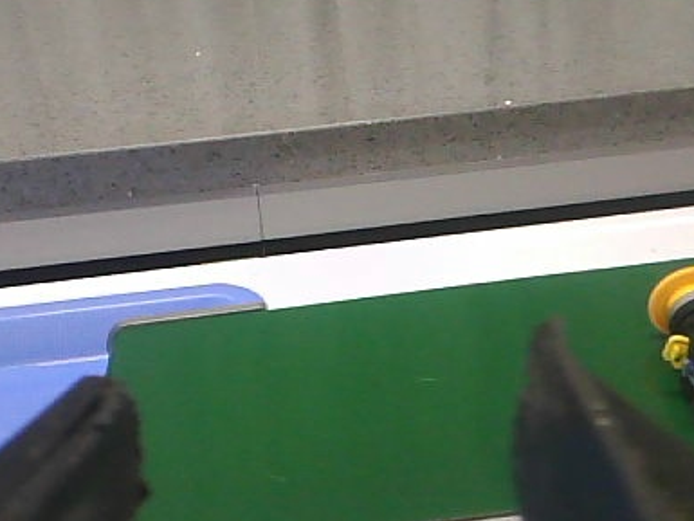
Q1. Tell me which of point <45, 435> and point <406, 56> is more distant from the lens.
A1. point <406, 56>

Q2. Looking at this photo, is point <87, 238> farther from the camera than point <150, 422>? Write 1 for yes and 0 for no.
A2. 1

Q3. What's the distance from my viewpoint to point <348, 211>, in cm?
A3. ~59.8 centimetres

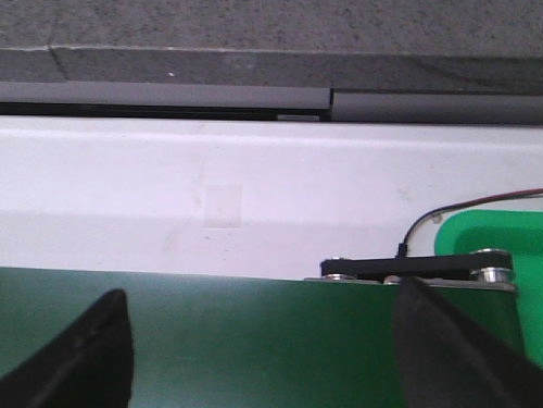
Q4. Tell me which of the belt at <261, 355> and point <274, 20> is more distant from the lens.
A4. point <274, 20>

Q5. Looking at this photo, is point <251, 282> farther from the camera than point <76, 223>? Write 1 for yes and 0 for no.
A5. 0

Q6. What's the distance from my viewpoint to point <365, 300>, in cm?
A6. ~32.3 centimetres

